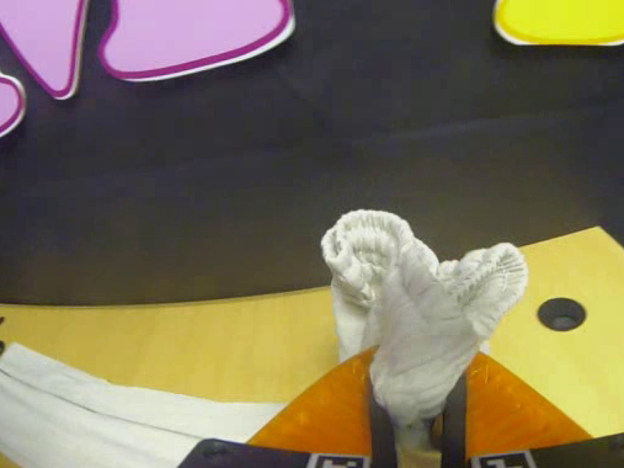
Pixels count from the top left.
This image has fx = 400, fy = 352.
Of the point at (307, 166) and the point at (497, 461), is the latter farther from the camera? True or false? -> false
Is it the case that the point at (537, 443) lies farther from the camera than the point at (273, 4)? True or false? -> false
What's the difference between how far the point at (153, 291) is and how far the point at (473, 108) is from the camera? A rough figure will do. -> about 194mm
